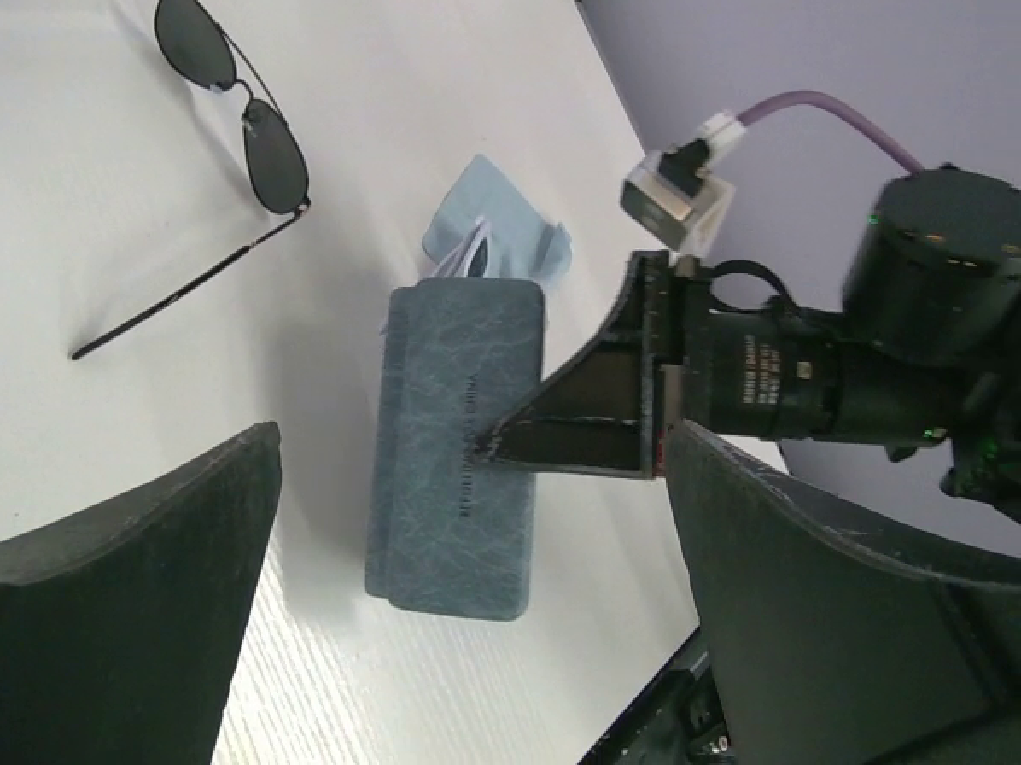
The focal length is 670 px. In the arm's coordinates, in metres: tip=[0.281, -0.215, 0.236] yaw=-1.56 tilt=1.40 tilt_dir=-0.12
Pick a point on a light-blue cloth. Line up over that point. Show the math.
Light-blue cloth: pixel (530, 248)
Spot straight below the gripper: (174, 574)
Gap right in the image ≈ 0.230 m
Gap up in the image ≈ 0.289 m
Image right, in the arm's axes = (cos(yaw), sin(yaw)) = (cos(-1.56), sin(-1.56)) = (0.011, -1.000)
Image up, in the arm's axes = (-sin(yaw), cos(yaw)) = (1.000, 0.011)
Move = gap right × image right + gap up × image up = 0.230 × (0.011, -1.000) + 0.289 × (1.000, 0.011) = (0.292, -0.227) m
Target = tip + move = (0.281, -0.215) + (0.292, -0.227) = (0.573, -0.442) m
Distance to move = √(0.292² + (-0.227)²) = 0.370 m
Lined up before the move (within 0.02 m)? 0.370 ≥ 0.02, so no
